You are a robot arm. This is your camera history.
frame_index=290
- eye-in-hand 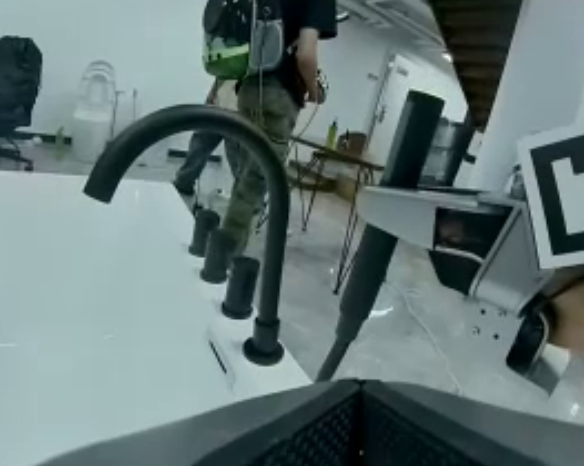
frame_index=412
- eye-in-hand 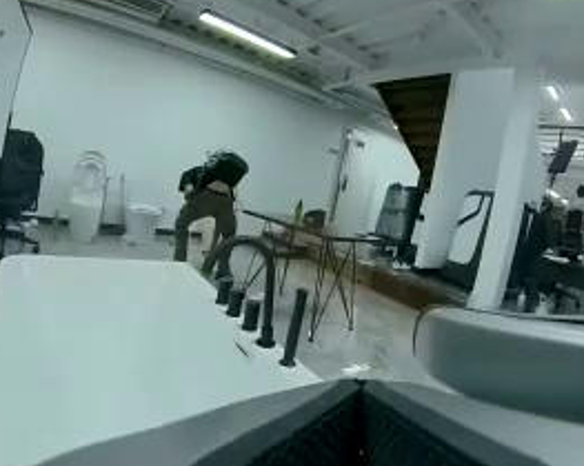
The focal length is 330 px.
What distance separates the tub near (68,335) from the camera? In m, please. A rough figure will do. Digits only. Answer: 0.8
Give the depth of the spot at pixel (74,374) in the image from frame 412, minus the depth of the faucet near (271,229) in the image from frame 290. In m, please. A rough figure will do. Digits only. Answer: 0.3
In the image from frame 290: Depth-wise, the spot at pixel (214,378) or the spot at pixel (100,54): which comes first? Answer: spot at pixel (214,378)
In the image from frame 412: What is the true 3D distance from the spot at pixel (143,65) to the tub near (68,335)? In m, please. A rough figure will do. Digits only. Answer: 4.5
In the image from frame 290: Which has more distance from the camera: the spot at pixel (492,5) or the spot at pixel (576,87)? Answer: spot at pixel (492,5)
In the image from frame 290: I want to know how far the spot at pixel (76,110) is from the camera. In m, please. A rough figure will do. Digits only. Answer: 3.2
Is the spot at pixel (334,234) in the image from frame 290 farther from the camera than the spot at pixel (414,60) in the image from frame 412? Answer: no
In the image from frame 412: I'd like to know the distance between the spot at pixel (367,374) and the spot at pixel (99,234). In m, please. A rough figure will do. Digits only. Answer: 3.8
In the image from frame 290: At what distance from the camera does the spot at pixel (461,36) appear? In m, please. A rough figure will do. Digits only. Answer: 3.6
